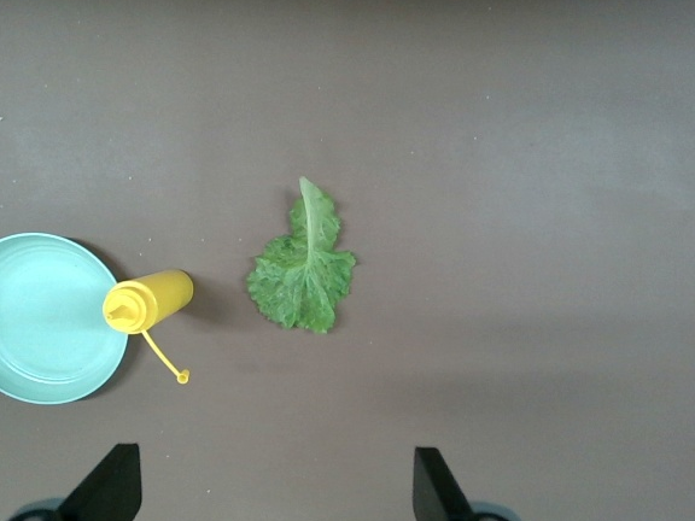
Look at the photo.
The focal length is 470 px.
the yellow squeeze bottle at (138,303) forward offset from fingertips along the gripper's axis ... 9.2 inches
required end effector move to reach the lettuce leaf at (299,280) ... right by 0.0 inches, then up by 1.0 inches, then forward by 14.5 inches
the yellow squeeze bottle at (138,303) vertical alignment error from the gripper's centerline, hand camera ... up by 0.8 inches
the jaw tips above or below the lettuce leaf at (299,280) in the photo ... below
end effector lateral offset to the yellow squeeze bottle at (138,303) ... left by 5.3 inches
